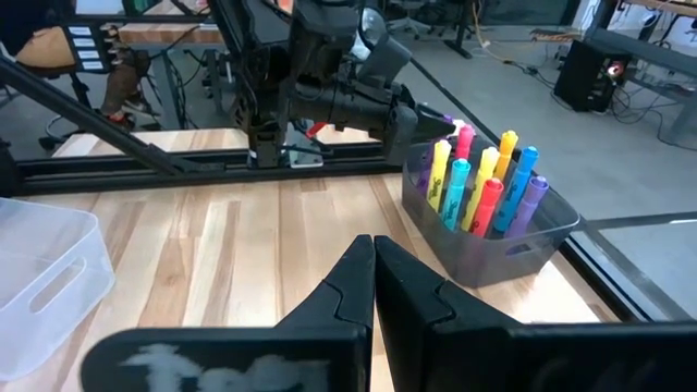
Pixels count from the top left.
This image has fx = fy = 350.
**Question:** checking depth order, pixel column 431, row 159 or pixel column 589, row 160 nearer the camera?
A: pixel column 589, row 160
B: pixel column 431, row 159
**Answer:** B

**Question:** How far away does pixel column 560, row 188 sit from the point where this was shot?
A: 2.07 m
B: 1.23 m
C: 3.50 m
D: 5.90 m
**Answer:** A

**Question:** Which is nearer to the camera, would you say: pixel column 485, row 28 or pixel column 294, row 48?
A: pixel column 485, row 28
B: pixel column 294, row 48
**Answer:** B

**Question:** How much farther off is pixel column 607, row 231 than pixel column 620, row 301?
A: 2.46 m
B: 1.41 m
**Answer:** B

